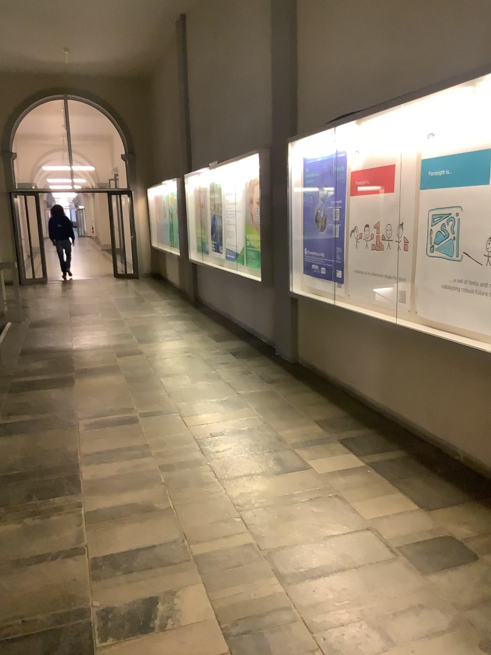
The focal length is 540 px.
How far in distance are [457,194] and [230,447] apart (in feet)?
6.92

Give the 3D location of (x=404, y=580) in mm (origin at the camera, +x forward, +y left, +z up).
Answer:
(2270, -665, -1085)

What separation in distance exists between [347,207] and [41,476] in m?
2.96

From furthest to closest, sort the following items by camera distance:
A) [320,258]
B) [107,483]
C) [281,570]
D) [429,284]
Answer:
[320,258] → [429,284] → [107,483] → [281,570]

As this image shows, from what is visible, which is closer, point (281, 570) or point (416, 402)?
point (281, 570)

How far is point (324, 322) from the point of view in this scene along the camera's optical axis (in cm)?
499

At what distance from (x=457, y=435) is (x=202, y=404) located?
2.00 m

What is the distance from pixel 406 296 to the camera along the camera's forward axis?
3689mm

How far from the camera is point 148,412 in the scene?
4309 mm

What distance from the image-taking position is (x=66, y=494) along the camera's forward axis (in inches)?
121

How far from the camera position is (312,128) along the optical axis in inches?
187

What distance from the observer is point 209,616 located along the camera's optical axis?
2094 millimetres

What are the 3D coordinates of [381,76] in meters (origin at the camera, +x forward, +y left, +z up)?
(3.79, -0.95, 1.69)

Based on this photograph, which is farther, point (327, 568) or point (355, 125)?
point (355, 125)

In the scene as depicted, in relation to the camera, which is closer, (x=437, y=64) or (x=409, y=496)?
(x=409, y=496)

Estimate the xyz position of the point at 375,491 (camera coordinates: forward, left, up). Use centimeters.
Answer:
(301, -73, -94)

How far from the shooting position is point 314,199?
468 cm

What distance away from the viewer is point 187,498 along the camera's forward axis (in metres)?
2.98

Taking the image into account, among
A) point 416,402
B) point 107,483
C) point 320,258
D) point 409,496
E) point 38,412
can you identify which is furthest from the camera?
point 320,258

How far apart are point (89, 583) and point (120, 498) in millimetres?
695

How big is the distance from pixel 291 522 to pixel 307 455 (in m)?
0.79

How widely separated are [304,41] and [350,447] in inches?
140

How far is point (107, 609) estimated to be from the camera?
2.15m
